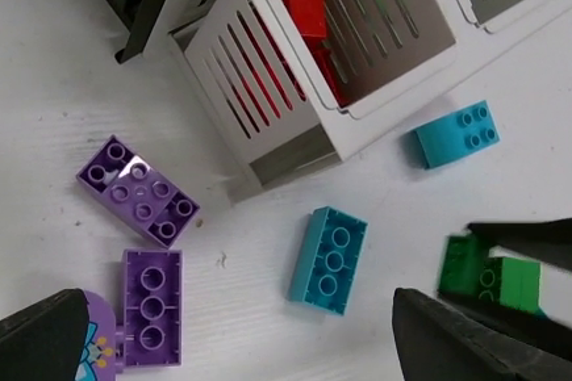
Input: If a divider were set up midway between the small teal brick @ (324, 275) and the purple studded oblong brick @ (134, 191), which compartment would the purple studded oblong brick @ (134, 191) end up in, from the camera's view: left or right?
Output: left
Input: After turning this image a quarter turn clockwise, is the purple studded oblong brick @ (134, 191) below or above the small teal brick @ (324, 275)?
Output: above
